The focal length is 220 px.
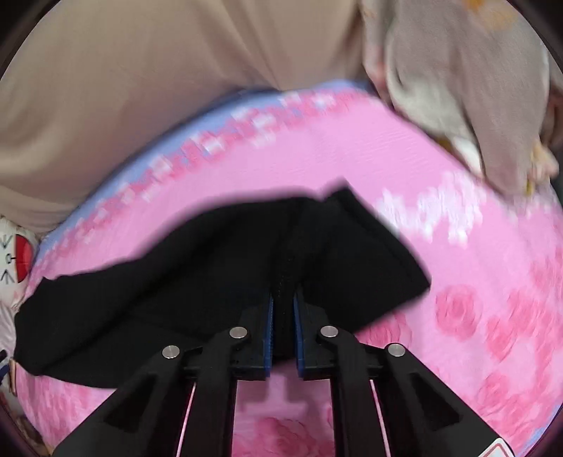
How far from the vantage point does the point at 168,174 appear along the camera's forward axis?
300mm

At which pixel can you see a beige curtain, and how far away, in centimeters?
(158,88), 26.2 centimeters

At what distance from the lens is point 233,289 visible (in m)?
0.138

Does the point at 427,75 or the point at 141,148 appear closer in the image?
the point at 427,75

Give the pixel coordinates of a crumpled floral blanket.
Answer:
(468, 88)

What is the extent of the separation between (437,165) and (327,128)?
0.460ft

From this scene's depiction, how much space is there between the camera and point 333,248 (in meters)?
0.133

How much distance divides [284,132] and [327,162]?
0.097 m

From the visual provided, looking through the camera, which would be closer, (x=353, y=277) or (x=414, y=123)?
(x=353, y=277)

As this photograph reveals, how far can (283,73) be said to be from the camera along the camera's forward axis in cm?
30.5

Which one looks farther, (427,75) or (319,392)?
(427,75)

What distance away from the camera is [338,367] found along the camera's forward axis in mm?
60

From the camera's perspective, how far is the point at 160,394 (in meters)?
0.044

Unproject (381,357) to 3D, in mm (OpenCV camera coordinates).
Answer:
(37, 46, 68)

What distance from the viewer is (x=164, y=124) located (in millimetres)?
345

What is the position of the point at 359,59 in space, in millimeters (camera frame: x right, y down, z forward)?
(139, -321, 282)

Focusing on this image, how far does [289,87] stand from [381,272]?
0.362m

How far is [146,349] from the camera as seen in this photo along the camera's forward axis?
5.09 inches

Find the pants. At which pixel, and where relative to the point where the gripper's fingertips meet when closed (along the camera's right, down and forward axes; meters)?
(197, 281), offset (-0.063, -0.003, 0.019)

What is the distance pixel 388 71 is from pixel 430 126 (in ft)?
0.337
